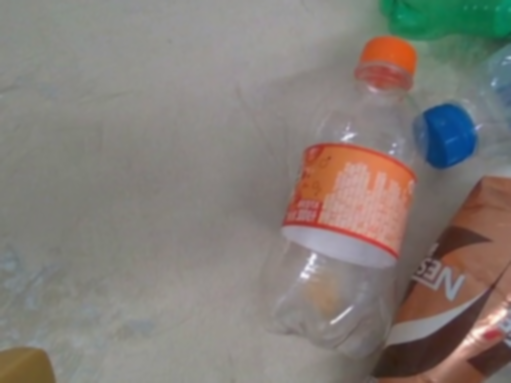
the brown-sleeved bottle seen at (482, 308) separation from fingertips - 14.2 cm
